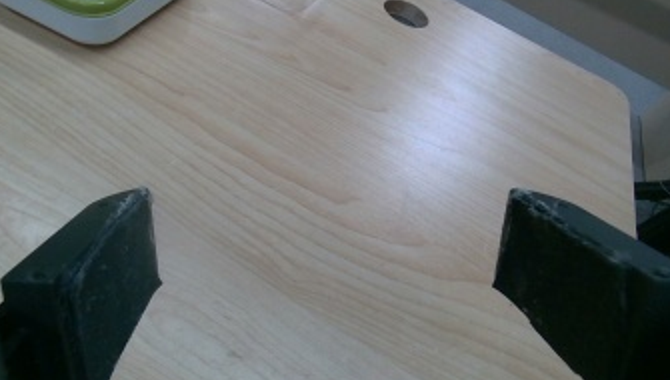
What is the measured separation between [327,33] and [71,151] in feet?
0.779

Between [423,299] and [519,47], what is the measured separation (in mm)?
349

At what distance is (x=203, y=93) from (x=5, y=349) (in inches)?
9.97

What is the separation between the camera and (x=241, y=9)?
0.367 metres

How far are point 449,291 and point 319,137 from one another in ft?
0.425

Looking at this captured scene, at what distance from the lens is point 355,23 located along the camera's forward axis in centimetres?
40.8

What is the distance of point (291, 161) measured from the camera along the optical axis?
27.7 centimetres

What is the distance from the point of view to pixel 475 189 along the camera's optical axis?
0.318 m

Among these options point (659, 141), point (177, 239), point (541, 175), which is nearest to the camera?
point (177, 239)

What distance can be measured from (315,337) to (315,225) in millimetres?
66

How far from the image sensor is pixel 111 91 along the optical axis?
26.6 centimetres

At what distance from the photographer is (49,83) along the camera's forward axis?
0.253 m

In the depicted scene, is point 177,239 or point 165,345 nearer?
point 165,345

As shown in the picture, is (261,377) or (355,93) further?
(355,93)

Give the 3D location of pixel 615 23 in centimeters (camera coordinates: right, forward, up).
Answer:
(118.0, 193.3, 70.7)

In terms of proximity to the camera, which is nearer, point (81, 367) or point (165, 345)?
point (81, 367)

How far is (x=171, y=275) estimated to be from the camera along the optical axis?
0.207 metres

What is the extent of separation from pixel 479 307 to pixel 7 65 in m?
0.317

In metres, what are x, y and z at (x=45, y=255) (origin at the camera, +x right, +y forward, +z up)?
(-0.045, 0.064, -0.010)

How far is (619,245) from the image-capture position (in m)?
0.077

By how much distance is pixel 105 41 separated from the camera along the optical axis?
0.280 metres

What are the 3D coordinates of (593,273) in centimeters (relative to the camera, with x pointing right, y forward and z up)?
(4.4, 7.8, -1.4)

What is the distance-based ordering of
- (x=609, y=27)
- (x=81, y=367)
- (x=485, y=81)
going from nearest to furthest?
(x=81, y=367) → (x=485, y=81) → (x=609, y=27)
